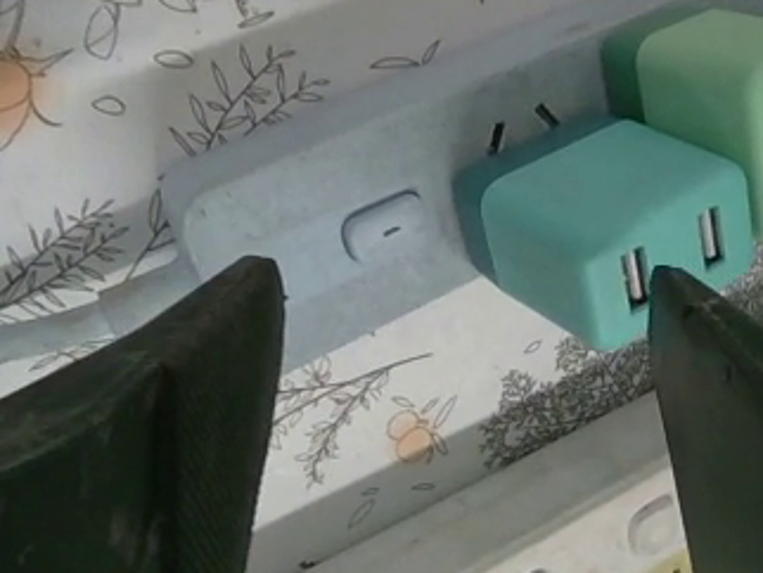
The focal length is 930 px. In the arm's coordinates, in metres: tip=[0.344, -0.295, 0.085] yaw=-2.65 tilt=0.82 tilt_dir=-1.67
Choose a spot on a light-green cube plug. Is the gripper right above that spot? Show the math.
Light-green cube plug: pixel (749, 114)
Spot straight below the gripper: (357, 218)
Offset right in the picture ~ 0.059 m
Offset up in the picture ~ 0.022 m
Picture right, in the arm's axes = (cos(yaw), sin(yaw)) = (cos(-2.65), sin(-2.65)) = (-0.882, -0.472)
Picture up, in the arm's axes = (-sin(yaw), cos(yaw)) = (0.472, -0.882)
Move = offset right * picture right + offset up * picture up = 0.059 * (-0.882, -0.472) + 0.022 * (0.472, -0.882) = (-0.042, -0.047) m
Goal = tip + move = (0.344, -0.295) + (-0.042, -0.047) = (0.302, -0.342) m
Distance to move = sqrt((-0.042)**2 + (-0.047)**2) = 0.063 m
Lined up (within 0.02 m)? 0.063 >= 0.02, so no
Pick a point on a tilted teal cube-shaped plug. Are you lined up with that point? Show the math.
Tilted teal cube-shaped plug: pixel (619, 233)
Spot straight below the gripper: (357, 218)
Offset right in the picture ~ 0.029 m
Offset up in the picture ~ 0.004 m
Picture right, in the arm's axes = (cos(yaw), sin(yaw)) = (cos(-2.65), sin(-2.65)) = (-0.882, -0.472)
Picture up, in the arm's axes = (-sin(yaw), cos(yaw)) = (0.472, -0.882)
Move = offset right * picture right + offset up * picture up = 0.029 * (-0.882, -0.472) + 0.004 * (0.472, -0.882) = (-0.024, -0.017) m
Goal = tip + move = (0.344, -0.295) + (-0.024, -0.017) = (0.320, -0.312) m
Distance to move = sqrt((-0.024)**2 + (-0.017)**2) = 0.029 m
Lined up (within 0.02 m)? 0.029 >= 0.02, so no
